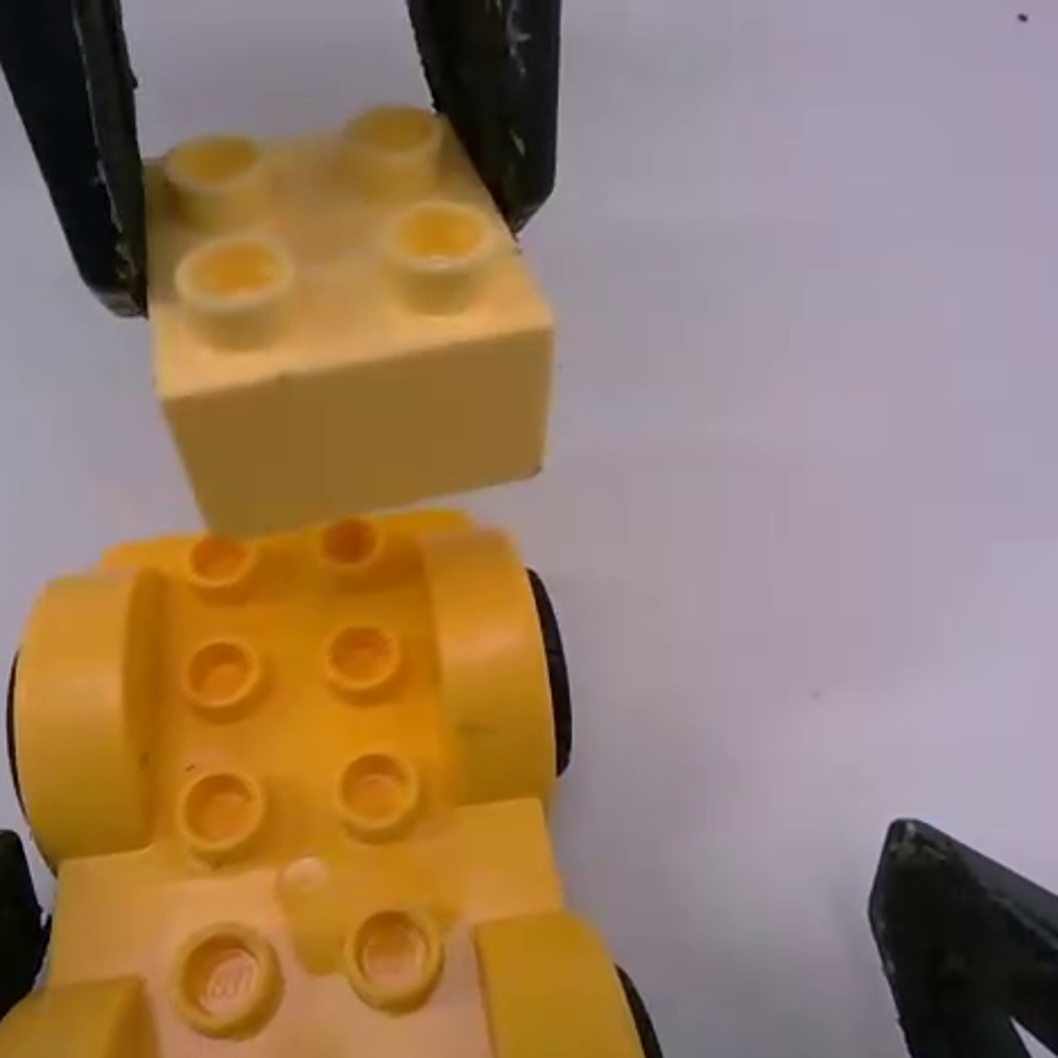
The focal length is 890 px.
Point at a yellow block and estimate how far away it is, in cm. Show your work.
Position in the image: (353, 322)
Opposite edges: (154, 350), (532, 281)
Size in the image = sqrt((532 - 154)^2 + (350 - 281)^2) = 384 px
Physical size ≈ 3.2 cm
Distance from the camera = focal length * physical size / size in the image = 890 * 3.2 / 384 = 7.4 cm
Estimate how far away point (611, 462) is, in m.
0.153
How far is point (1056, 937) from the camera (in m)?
0.067
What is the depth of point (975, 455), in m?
0.155
